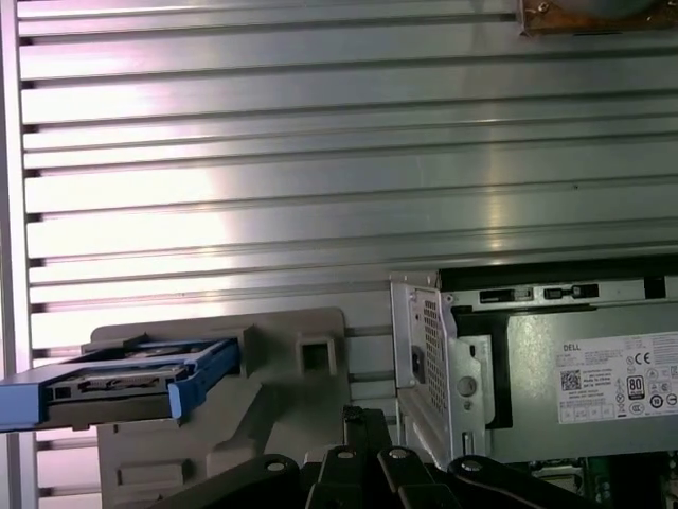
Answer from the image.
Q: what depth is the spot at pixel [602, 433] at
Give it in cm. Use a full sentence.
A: By my estimate, the spot at pixel [602, 433] is 21.3cm from the camera.
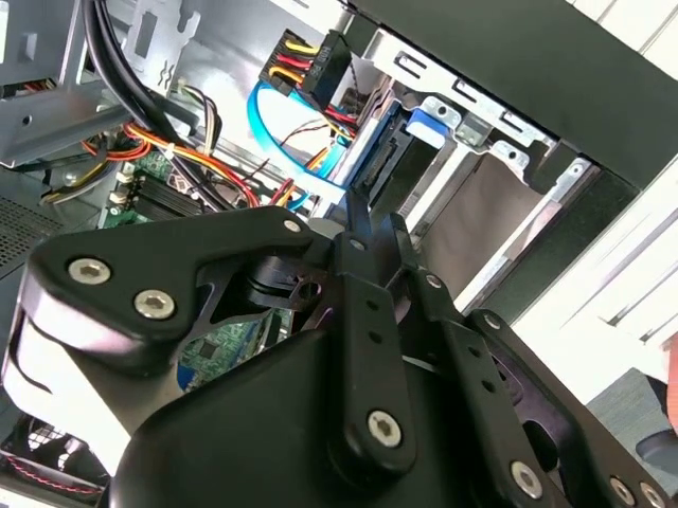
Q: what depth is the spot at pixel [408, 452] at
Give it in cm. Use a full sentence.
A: By my estimate, the spot at pixel [408, 452] is 6.2cm from the camera.
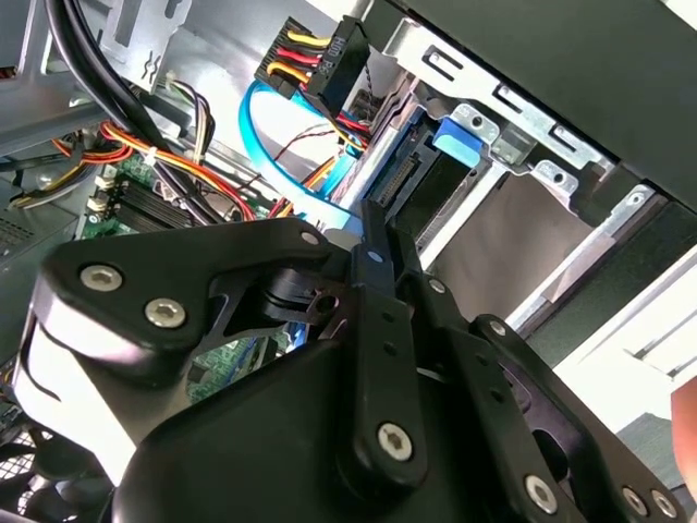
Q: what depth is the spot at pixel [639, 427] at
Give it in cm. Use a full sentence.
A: By my estimate, the spot at pixel [639, 427] is 154.7cm from the camera.
